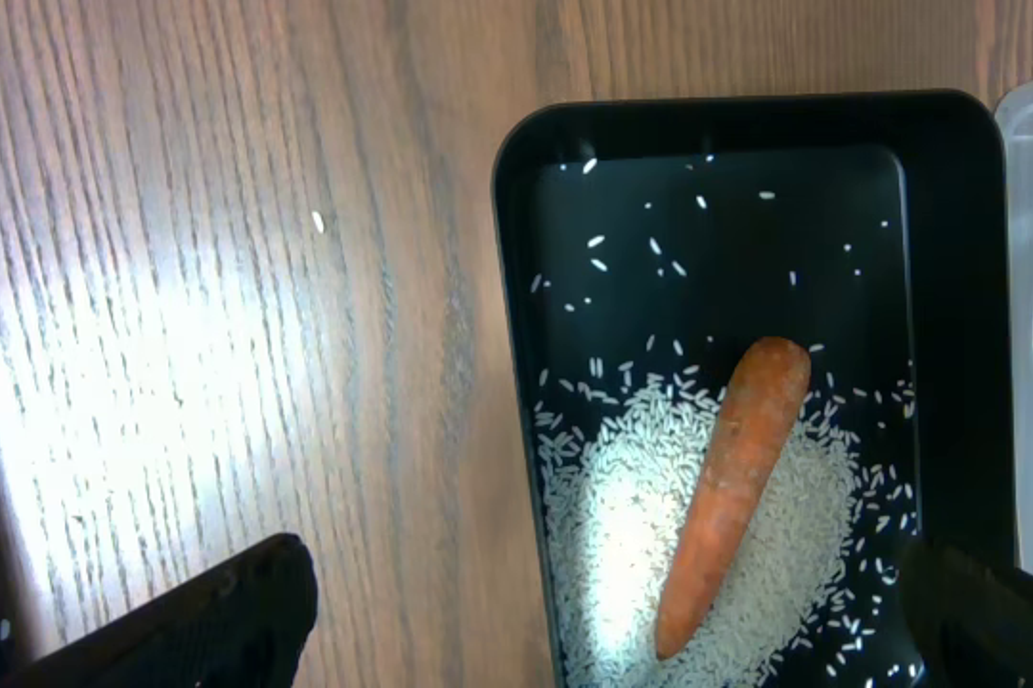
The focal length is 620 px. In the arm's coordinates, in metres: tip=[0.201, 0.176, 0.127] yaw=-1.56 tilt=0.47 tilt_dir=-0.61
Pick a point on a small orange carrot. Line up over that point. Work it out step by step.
Small orange carrot: at (733, 488)
Going straight down, the gripper lands at: (492, 407)
Error right in the picture: about 0.084 m
Error up in the picture: about -0.029 m
Picture right, in the arm's axes = (cos(yaw), sin(yaw)) = (cos(-1.56), sin(-1.56)) = (0.011, -1.000)
Picture up, in the arm's axes = (-sin(yaw), cos(yaw)) = (1.000, 0.011)
Move = error right * picture right + error up * picture up = 0.084 * (0.011, -1.000) + (-0.029) * (1.000, 0.011) = (-0.028, -0.084) m
Target = tip + move = (0.201, 0.176) + (-0.028, -0.084) = (0.173, 0.092) m
Length of the move = sqrt((-0.028)^2 + (-0.084)^2) = 0.089 m
Lined up already (within 0.02 m)? 0.089 >= 0.02, so no
